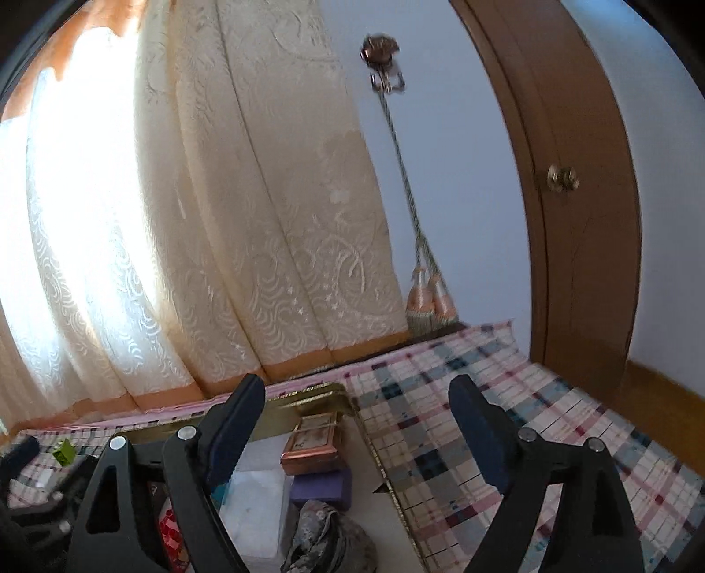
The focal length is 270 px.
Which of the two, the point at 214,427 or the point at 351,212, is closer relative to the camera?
the point at 214,427

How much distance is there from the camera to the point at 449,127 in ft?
1.185

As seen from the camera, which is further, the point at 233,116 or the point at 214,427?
the point at 233,116

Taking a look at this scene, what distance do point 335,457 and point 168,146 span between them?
1.171 feet

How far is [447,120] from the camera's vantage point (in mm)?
358

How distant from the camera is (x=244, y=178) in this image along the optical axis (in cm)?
25.5

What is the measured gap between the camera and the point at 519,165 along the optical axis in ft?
1.355

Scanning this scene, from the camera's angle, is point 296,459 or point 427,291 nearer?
point 296,459

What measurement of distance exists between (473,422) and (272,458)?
200mm

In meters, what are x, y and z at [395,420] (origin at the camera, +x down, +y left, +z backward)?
(0.110, -0.038, -0.239)

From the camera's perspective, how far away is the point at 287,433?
0.237 metres

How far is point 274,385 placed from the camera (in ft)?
1.109

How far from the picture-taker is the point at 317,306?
0.331m

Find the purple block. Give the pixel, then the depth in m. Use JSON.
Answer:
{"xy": [322, 483], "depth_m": 0.156}

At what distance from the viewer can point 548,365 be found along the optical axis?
0.582 meters

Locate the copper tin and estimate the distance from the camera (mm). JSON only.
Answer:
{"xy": [315, 445], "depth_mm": 176}

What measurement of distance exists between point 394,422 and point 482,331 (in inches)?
7.60

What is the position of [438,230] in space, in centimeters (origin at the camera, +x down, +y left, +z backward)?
(-11.5, -12.9, -39.8)

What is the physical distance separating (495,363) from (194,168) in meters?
0.408
